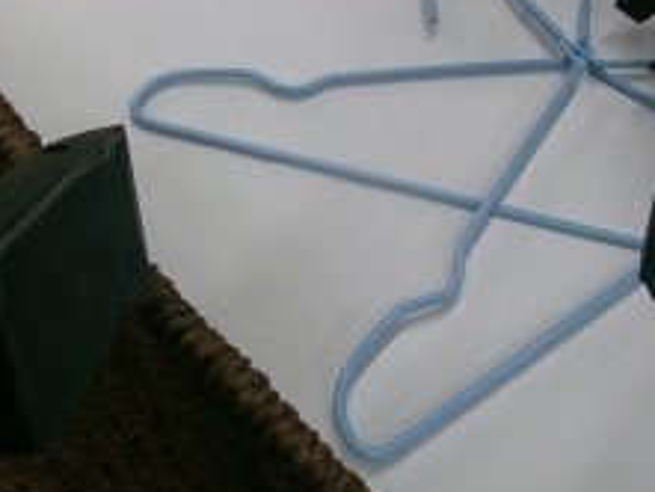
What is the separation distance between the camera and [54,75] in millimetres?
284

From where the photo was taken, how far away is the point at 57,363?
7.9cm

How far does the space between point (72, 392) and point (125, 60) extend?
0.241 metres

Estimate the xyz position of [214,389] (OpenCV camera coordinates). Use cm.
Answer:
(-1.8, 2.3, 10.4)

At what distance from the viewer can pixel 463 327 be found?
0.241m

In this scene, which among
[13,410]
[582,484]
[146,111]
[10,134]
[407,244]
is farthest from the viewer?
[146,111]

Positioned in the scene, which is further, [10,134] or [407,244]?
[407,244]

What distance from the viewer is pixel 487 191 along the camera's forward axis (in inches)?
10.81

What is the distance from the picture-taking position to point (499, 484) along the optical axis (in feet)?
0.701

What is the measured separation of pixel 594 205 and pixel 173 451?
197 millimetres

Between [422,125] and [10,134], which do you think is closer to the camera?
[10,134]

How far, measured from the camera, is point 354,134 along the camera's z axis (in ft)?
0.929

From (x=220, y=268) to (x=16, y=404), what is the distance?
0.172 m

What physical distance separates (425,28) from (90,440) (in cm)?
24.1

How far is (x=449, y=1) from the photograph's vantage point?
334 mm

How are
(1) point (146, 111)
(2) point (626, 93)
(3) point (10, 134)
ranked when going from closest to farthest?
(3) point (10, 134) < (1) point (146, 111) < (2) point (626, 93)

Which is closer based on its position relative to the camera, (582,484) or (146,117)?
(582,484)

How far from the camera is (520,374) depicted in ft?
0.767

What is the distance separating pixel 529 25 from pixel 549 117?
67mm

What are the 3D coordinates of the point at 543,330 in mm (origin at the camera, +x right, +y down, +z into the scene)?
(83, 32, 244)

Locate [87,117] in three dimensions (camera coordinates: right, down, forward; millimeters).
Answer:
(-101, -55, 275)

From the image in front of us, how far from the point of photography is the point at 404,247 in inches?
10.11

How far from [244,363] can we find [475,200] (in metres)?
0.185
